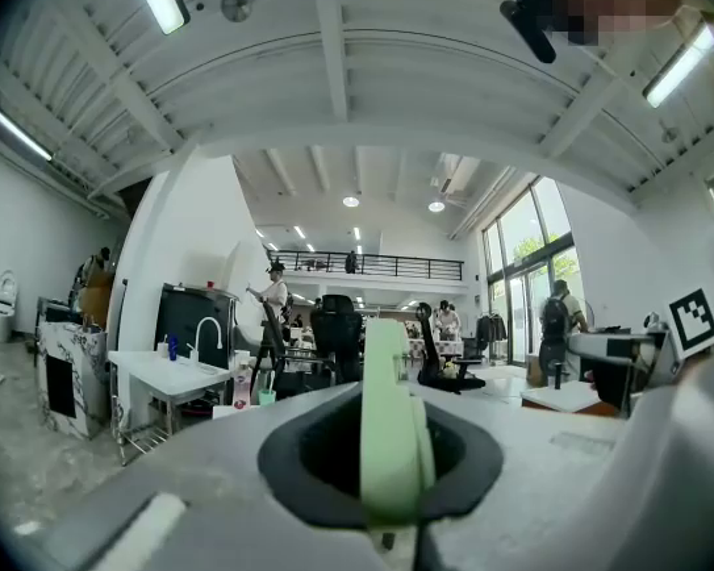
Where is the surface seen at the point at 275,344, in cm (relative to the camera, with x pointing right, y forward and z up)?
(-49.8, 114.6, -35.7)

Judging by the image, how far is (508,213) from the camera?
459.2 cm

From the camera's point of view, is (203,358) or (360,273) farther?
(360,273)

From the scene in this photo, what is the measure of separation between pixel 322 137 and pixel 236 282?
2.098 m

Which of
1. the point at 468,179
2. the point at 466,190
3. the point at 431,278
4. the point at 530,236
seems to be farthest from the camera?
the point at 431,278

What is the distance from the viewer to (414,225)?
7.029 m

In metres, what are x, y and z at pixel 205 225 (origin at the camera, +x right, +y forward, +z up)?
(-2.189, 2.427, 0.849)

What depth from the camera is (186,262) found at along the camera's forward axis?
6.705 ft

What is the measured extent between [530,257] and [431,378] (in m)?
4.250

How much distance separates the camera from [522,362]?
3.720 meters

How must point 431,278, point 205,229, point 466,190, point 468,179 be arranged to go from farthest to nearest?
point 431,278 → point 466,190 → point 468,179 → point 205,229

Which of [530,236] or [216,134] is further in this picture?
[530,236]

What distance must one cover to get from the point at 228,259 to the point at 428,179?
6.054 m

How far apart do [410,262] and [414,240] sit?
87.8 centimetres

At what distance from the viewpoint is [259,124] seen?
4.360 ft

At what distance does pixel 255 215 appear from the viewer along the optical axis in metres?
7.397

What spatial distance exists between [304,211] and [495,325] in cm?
744.8

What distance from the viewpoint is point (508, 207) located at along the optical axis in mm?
4499

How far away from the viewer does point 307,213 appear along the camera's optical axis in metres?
7.289

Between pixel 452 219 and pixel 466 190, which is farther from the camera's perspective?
pixel 452 219

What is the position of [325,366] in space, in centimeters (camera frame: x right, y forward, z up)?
(-27.8, 165.6, -70.5)

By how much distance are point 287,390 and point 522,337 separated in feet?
17.208

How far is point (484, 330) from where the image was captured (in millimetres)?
4688
